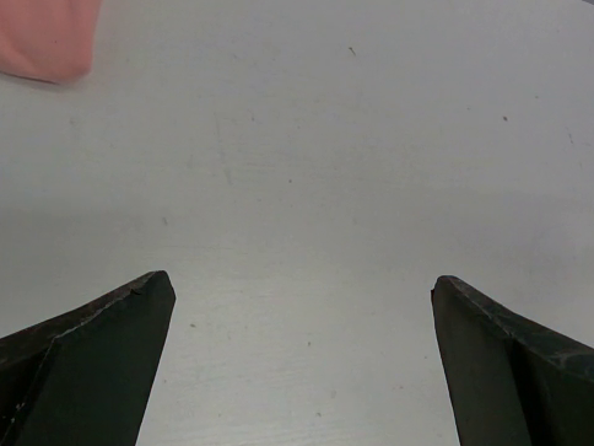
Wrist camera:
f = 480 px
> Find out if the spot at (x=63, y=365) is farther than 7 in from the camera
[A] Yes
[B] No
B
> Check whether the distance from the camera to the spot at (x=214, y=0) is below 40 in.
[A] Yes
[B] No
A
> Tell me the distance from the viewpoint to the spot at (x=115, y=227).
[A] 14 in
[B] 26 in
A
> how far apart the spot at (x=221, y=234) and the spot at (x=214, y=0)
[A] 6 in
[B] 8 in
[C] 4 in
B
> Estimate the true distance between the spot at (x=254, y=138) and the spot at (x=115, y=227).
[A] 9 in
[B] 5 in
B
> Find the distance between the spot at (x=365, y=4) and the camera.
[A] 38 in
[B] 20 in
B
